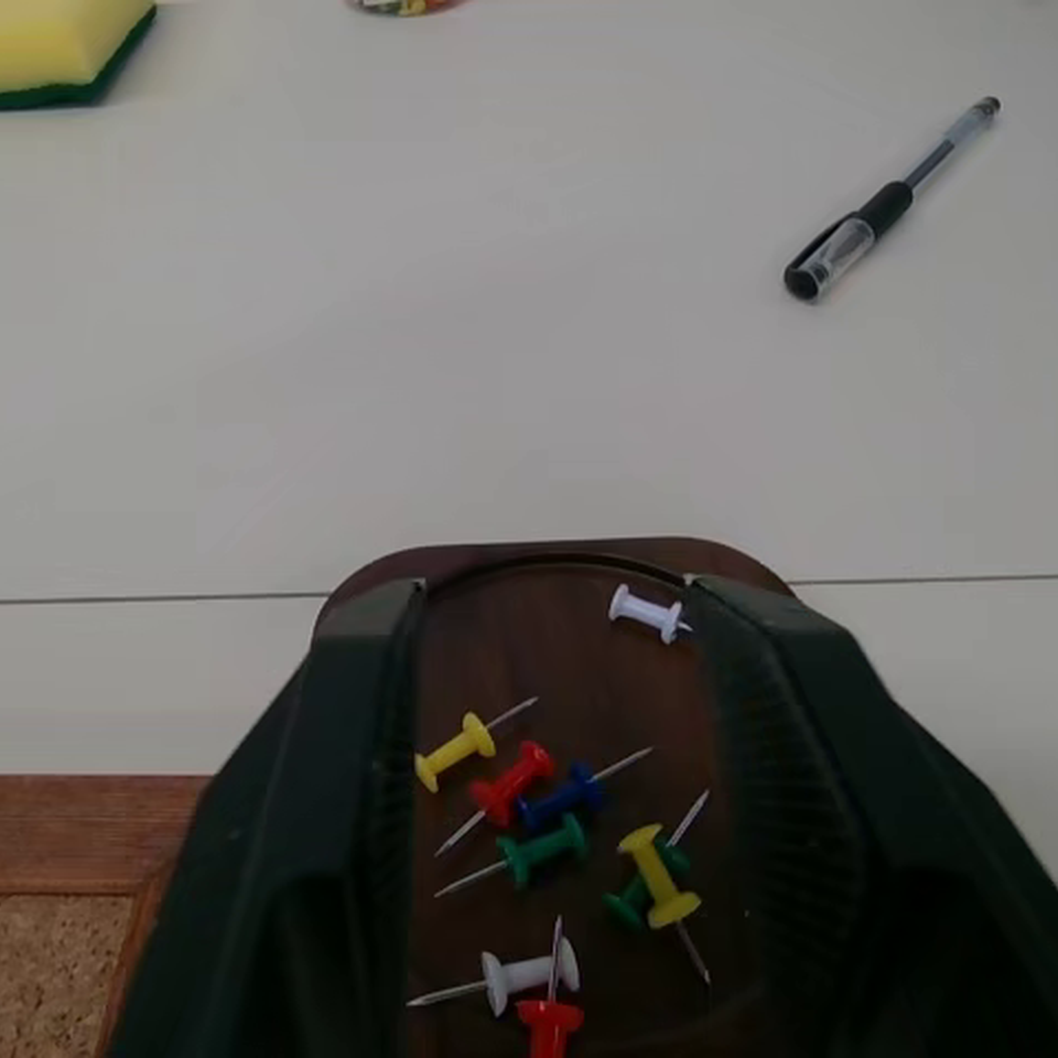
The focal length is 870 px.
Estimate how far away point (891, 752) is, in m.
0.063
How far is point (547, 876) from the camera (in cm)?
14.9
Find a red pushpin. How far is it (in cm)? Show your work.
Position in the image: (501, 799)
Endpoints: (455, 844), (540, 746)
Span in pixels = √((540 - 455)² + (844 - 746)²) = 130 px
True span ≈ 2.3 cm
Distance from the camera = focal length · true span / span in pixels = 870 · 2.3 / 130 = 15.4 cm
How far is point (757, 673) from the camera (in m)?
0.075
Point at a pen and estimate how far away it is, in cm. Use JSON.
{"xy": [843, 243], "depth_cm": 26.4}
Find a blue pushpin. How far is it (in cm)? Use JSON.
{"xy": [583, 792], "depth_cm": 15.5}
